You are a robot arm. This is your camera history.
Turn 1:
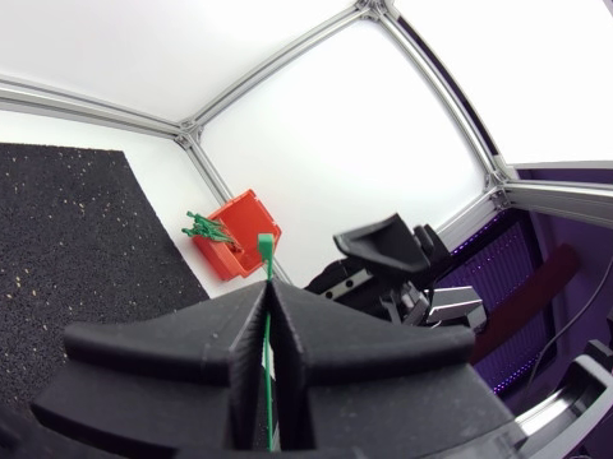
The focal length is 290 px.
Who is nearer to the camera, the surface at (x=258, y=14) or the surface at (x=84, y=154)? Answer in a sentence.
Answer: Pretty sure it's the surface at (x=84, y=154).
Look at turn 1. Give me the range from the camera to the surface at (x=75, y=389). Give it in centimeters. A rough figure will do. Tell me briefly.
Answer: Approximately 3 centimeters.
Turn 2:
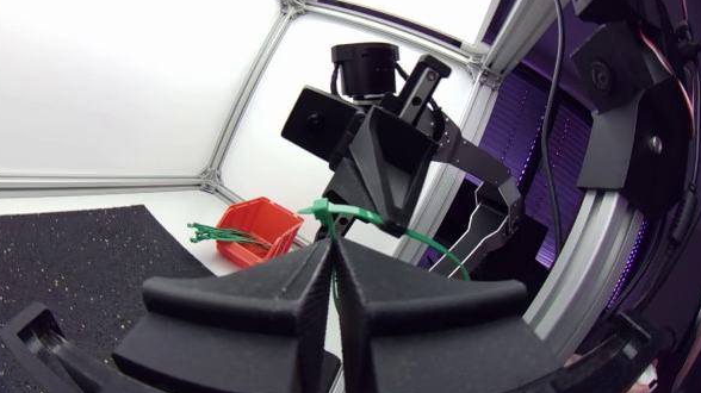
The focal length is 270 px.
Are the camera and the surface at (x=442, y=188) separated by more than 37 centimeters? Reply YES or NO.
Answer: YES.
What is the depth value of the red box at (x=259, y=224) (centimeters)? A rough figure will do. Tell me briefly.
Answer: 75 centimeters or so.
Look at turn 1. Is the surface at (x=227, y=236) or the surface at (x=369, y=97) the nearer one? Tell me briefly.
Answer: Closer: the surface at (x=227, y=236)
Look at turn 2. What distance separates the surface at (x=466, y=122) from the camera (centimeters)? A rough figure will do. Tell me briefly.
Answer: Approximately 71 centimeters.
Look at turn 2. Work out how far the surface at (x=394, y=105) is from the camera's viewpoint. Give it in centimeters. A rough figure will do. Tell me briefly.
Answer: Looks like 17 centimeters.
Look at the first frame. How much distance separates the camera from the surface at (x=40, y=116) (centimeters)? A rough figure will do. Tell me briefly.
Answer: Close to 30 centimeters.
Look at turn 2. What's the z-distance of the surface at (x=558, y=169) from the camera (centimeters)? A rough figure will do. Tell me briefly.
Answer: Roughly 208 centimeters from the viewpoint.
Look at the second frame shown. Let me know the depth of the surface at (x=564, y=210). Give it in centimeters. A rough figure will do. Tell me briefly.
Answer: Approximately 208 centimeters.
